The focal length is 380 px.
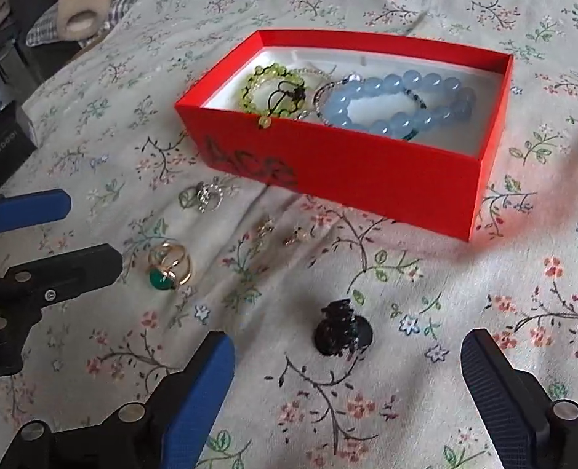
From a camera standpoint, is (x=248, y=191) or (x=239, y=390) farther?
(x=248, y=191)

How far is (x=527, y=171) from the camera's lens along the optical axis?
18.7 centimetres

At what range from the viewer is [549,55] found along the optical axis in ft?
0.861

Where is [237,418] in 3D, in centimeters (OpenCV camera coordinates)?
(-2.4, 7.8, 14.8)

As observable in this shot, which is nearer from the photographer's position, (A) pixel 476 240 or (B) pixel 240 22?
(A) pixel 476 240

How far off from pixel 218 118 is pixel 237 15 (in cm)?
33.5

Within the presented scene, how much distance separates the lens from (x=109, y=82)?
0.381 metres

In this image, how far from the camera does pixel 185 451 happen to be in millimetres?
73

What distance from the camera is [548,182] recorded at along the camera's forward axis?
0.587ft

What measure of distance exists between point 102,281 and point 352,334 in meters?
0.109

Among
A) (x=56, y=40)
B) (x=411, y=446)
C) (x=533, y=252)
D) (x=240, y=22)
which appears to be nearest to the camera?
(x=411, y=446)

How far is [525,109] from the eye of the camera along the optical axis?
21.1 centimetres

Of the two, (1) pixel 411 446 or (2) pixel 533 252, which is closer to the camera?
(1) pixel 411 446

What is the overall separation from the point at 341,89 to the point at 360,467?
0.186 metres

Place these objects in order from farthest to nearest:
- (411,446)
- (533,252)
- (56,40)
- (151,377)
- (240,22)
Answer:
(56,40), (240,22), (151,377), (533,252), (411,446)

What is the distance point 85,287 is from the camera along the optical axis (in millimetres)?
142

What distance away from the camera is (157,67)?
36.5 centimetres

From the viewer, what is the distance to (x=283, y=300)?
0.580 feet

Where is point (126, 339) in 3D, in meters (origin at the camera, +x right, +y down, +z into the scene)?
(-0.092, 0.057, 0.192)

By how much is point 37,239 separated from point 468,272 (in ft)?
1.001

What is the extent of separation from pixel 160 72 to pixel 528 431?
41.1 cm

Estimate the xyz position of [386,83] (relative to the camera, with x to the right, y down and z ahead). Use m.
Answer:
(0.052, -0.084, 0.193)

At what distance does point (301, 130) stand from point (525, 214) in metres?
0.124
